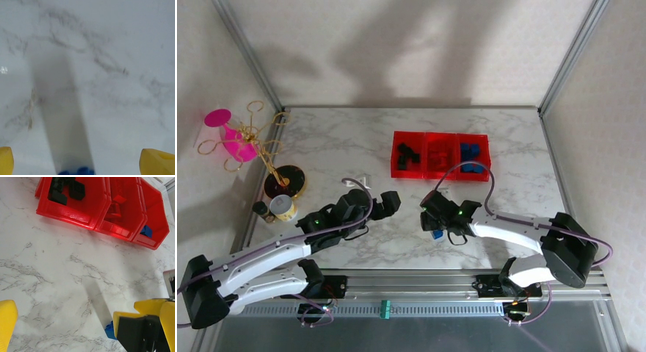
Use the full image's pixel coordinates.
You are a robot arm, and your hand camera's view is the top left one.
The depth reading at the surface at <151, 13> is 14.2 centimetres.
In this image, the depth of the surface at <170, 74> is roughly 14.0 centimetres.
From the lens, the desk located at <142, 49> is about 14.1 centimetres away.
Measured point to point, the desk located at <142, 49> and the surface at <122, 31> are 2.1 centimetres apart.
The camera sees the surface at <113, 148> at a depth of 14.0 centimetres.
